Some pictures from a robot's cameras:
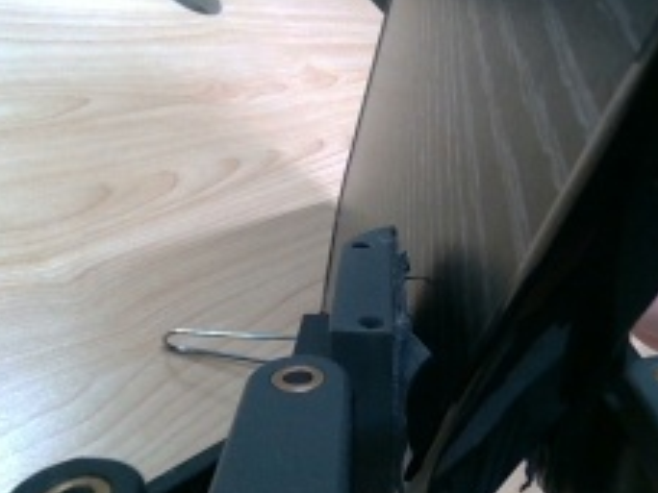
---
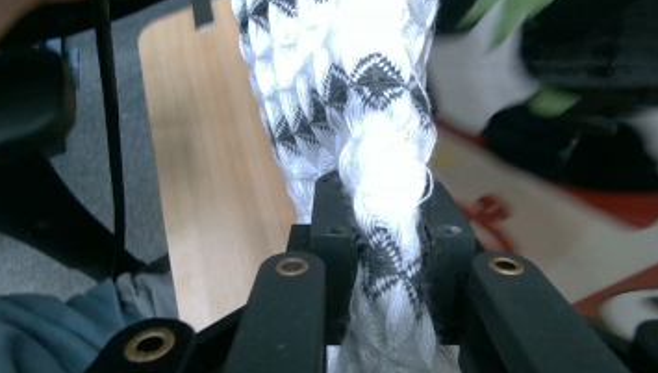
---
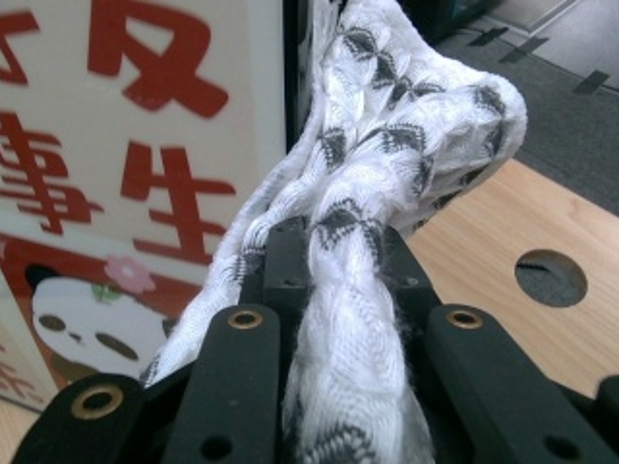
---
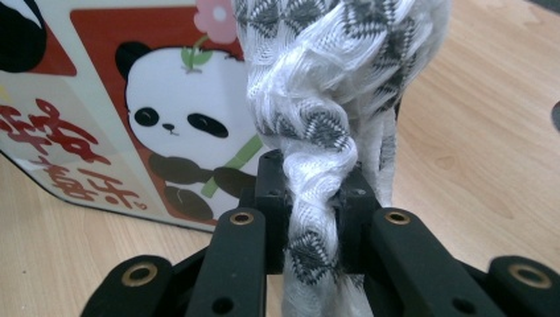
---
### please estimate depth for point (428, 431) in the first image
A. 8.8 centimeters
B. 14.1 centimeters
A

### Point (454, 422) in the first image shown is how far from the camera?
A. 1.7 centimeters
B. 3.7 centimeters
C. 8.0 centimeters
C

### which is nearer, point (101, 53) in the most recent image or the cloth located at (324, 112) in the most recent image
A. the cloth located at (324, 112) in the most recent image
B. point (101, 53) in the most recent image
A

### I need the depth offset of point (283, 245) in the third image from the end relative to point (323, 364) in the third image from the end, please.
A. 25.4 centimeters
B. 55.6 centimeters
A

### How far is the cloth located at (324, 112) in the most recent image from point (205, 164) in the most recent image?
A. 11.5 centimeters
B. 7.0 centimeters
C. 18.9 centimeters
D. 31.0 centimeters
A

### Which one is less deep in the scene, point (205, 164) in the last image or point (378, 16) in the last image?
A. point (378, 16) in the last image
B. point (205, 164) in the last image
A

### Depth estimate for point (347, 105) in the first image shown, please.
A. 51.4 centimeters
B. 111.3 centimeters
A

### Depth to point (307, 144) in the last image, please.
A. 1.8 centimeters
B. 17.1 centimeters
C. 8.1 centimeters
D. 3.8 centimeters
C

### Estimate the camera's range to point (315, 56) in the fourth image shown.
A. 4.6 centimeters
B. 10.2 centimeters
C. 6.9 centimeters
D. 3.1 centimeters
C

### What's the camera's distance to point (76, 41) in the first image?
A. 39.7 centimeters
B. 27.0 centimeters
A

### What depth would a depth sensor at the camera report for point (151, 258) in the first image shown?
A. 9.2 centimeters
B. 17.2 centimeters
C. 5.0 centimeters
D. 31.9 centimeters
D

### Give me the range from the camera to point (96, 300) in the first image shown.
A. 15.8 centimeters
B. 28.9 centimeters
B

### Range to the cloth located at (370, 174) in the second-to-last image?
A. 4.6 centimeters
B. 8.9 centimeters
B

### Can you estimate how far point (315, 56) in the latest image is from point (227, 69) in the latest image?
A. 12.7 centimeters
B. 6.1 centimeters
B

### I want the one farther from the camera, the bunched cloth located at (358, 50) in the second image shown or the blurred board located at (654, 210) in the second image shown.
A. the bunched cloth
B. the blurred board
B

